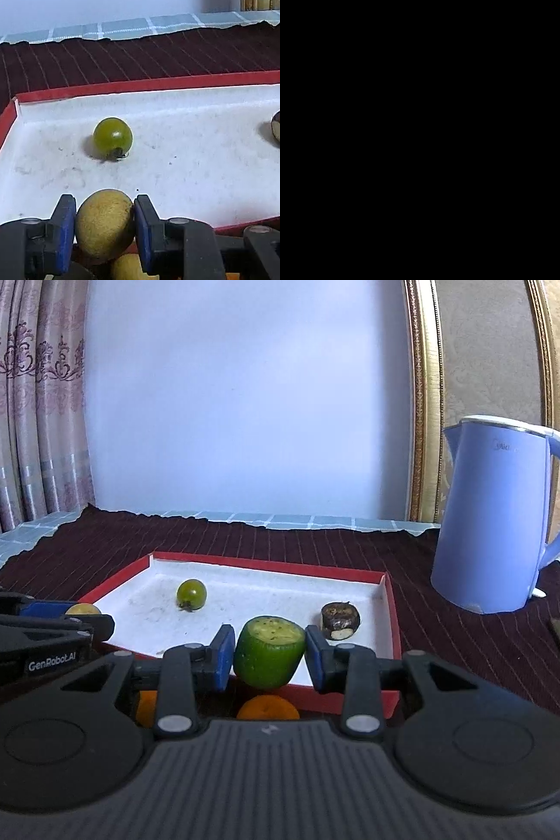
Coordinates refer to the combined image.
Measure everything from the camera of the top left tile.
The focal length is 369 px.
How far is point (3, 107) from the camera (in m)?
0.420
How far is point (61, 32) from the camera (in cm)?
65.5
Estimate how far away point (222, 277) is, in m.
0.072
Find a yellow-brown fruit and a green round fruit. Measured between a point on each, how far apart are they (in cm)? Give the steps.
Yellow-brown fruit: at (105, 224), depth ≈ 12.7 cm
Green round fruit: at (113, 136), depth ≈ 30.1 cm
Difference in the image plane ≈ 2.2 cm
Depth difference = 30.1 − 12.7 = 17.4 cm
Total distance = √(difference in the image plane² + depth difference²) = √(2.2² + 17.4²) = 17.5 cm
